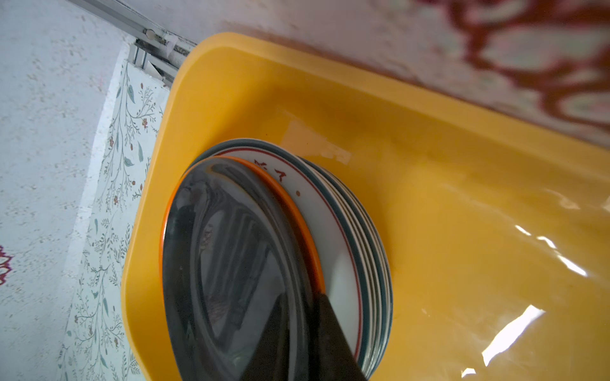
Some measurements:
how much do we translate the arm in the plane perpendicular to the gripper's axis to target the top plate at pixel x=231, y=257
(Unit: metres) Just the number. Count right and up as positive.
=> -0.039, +0.001
